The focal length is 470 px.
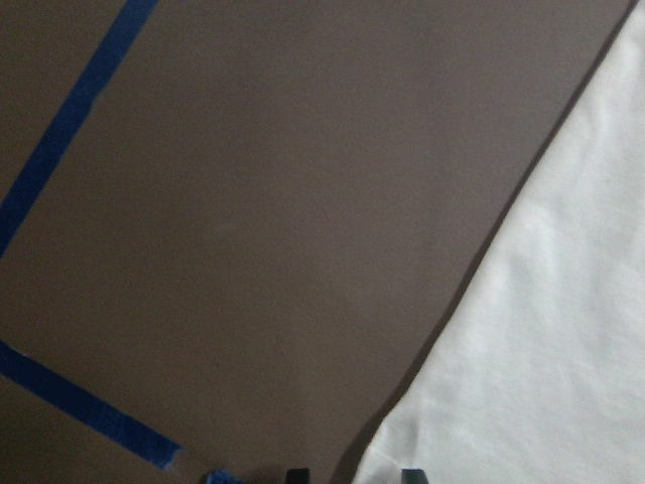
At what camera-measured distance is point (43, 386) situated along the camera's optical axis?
0.535 feet

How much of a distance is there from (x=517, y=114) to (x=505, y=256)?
0.052 meters

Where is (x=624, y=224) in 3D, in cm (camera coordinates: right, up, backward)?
(10.8, 0.7, -16.8)

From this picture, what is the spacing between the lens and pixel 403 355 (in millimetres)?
165

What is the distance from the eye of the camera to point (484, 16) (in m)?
0.171

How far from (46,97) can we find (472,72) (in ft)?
0.504

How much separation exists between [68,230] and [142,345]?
0.159ft

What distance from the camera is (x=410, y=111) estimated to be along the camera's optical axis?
169 mm

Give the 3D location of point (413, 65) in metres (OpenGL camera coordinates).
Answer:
(0.033, 0.065, -0.170)

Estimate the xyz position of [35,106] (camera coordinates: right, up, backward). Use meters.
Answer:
(-0.103, 0.050, -0.168)

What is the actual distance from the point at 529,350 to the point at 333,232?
0.081m

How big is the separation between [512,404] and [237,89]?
0.149 meters

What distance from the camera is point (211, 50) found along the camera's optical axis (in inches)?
6.67

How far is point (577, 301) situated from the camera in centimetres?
16.6

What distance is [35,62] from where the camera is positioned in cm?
16.9

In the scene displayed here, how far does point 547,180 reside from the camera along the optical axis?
16.8cm

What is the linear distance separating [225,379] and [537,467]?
11.3 cm

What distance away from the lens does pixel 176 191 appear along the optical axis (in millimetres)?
167
